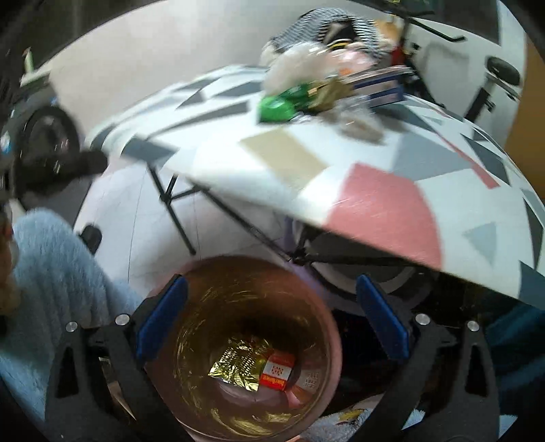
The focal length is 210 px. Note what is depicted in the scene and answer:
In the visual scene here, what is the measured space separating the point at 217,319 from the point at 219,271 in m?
0.160

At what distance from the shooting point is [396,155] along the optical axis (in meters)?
0.166

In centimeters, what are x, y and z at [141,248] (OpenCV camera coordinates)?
(-51.2, 11.9, 69.7)

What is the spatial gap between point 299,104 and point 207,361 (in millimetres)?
505

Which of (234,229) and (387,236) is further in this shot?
(234,229)

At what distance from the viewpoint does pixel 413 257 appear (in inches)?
4.21

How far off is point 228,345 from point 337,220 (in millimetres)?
407

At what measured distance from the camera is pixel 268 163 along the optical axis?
0.158 m

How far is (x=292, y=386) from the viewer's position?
0.330 meters

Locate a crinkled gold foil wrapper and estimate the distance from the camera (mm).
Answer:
(235, 366), 359 mm

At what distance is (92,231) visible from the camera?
0.679m

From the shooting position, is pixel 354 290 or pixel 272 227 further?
pixel 272 227

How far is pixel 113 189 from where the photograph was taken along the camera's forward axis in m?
0.964

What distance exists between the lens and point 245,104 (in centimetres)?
26.5

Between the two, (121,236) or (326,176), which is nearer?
(326,176)

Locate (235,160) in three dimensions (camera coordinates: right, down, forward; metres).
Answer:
(-0.030, -0.046, 0.163)

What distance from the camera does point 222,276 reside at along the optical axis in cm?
29.5

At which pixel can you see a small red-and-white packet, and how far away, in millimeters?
(278,369), 357 millimeters

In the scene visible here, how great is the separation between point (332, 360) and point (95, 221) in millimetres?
1168

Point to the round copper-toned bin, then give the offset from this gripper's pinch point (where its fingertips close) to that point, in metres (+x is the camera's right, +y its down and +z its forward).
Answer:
(327,326), offset (0.062, 0.089, 0.083)
